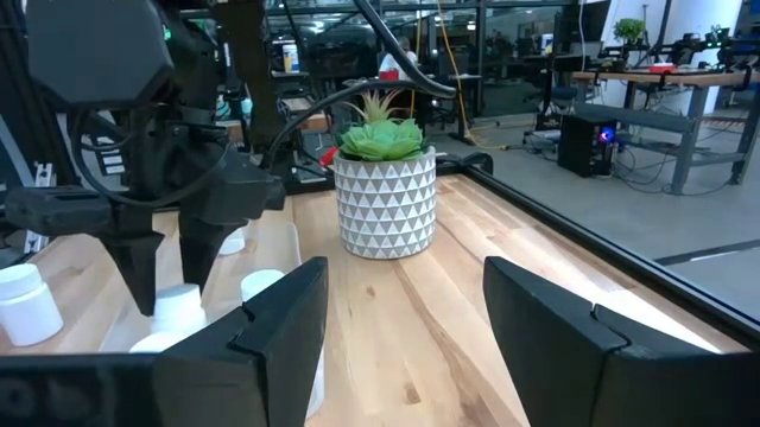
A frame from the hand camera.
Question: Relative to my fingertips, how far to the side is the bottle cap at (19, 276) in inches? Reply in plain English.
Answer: 13.5 inches left or so.

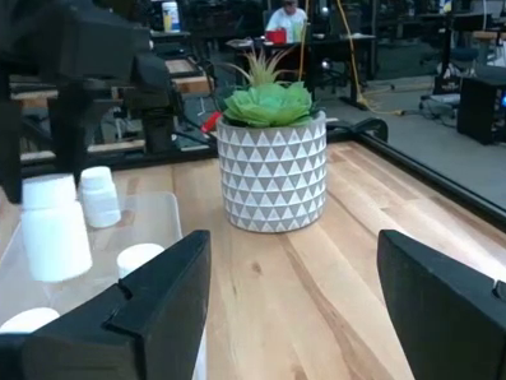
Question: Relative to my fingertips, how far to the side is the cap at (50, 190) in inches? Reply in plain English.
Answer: 6.1 inches left or so.

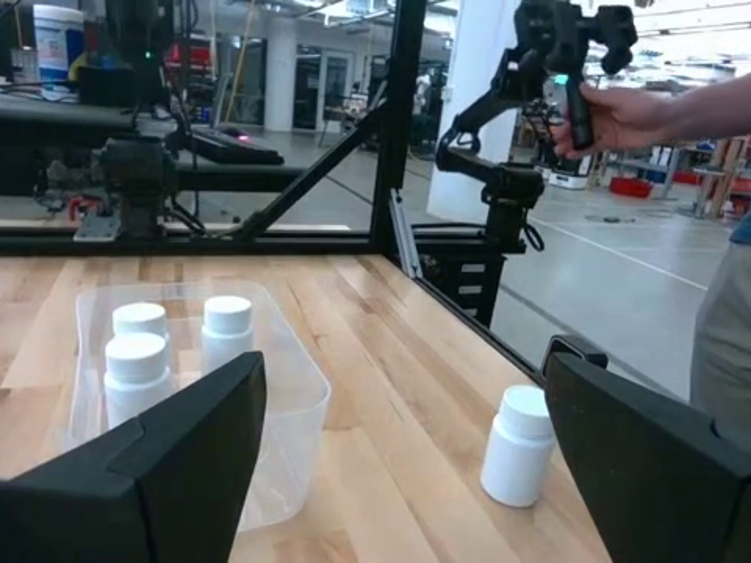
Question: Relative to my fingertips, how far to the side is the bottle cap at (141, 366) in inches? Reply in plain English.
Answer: 4.6 inches left or so.

